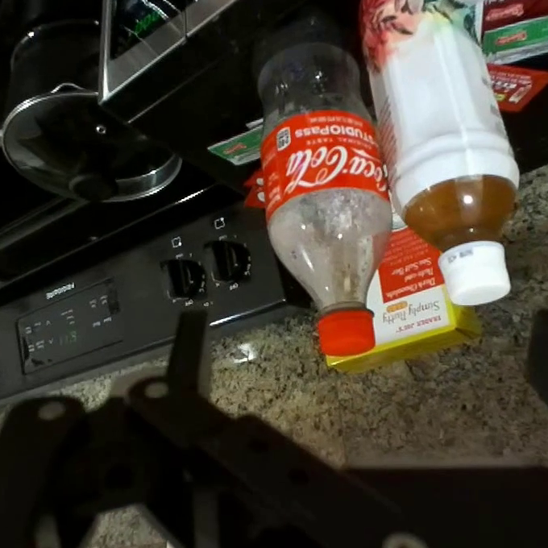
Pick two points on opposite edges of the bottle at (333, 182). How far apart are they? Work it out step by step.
True size: about 6.9 cm
Endpoints: (264, 191), (385, 177)
Size in the image = sqrt((385 - 264)^2 + (191 - 177)^2) = 122 px
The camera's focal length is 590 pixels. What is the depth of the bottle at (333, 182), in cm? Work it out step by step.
Depth = focal length * true size / size in the image = 590 * 6.9 / 122 = 33.4 cm
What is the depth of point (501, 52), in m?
0.425
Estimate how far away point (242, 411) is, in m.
0.776
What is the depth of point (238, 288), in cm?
72.9
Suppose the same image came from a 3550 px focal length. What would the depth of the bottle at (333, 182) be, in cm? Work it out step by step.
Depth = focal length * true size / size in the image = 3550 * 6.9 / 122 = 200.8 cm
